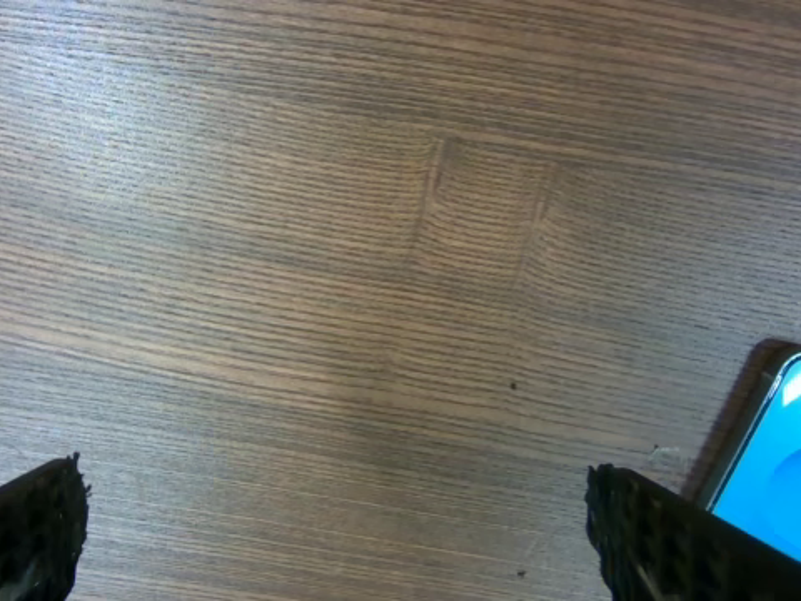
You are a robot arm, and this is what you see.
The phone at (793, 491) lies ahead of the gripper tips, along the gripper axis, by 7.2 cm.
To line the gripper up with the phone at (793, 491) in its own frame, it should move 16.0 cm right and 7.3 cm down.
